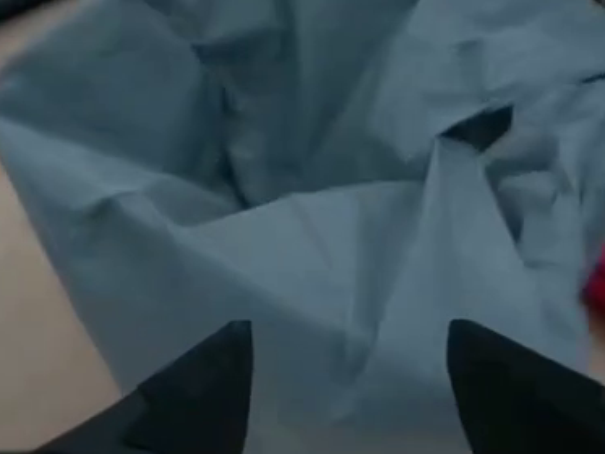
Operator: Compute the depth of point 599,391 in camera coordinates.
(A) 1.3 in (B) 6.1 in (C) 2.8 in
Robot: C
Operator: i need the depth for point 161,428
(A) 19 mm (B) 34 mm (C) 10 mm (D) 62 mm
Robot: D
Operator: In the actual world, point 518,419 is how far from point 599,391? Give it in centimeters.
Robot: 1.2 cm
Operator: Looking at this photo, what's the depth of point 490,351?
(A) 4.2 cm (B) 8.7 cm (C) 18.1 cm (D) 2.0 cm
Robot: B
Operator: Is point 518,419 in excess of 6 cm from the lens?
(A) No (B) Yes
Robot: B
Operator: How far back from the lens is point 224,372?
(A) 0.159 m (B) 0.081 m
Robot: B
